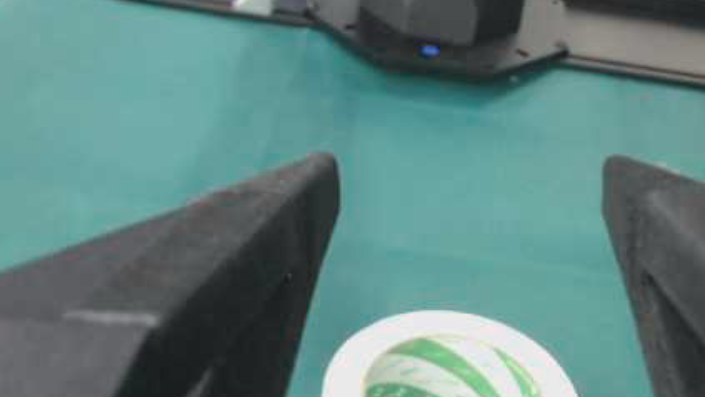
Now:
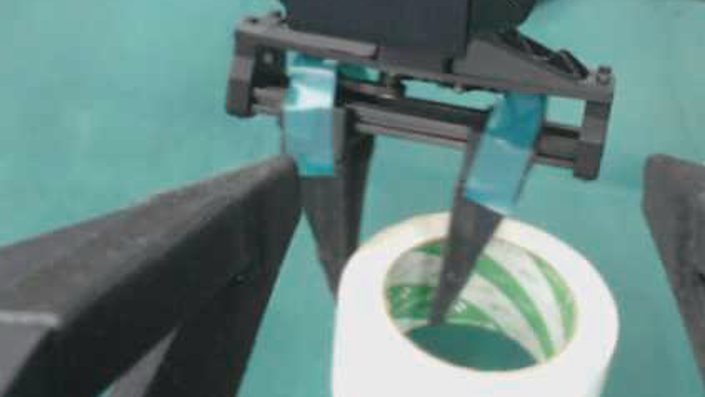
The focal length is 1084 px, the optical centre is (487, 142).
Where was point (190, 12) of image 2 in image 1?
[183, 98]
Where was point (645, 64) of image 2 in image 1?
[610, 149]
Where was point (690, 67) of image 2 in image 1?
[652, 152]
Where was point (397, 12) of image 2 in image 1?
moved
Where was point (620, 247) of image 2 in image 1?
[583, 325]
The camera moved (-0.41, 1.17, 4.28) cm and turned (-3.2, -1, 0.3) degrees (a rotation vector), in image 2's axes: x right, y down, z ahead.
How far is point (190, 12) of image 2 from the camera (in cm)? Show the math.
Same point in image 1: (183, 98)
Lens distortion: small
Without the rotation = (183, 98) rotated by (3.2, 1, -0.3) degrees = (202, 39)
Parallax in y = 39 - 12 = 27 px
Pixels from centre = 39 - 142 = -103 px
Depth = (focal length * move down - pixels from centre * move ahead) / parallax = (1084 * 1.17 - (-103) * 4.28) / 27 = (1268.28 - (-440.84)) / 27 = 1709.12 / 27 = 63.3 cm
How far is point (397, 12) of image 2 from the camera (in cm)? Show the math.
Same point in image 1: it moved, so can't triangulate
Depth by eye: about 30.8 cm
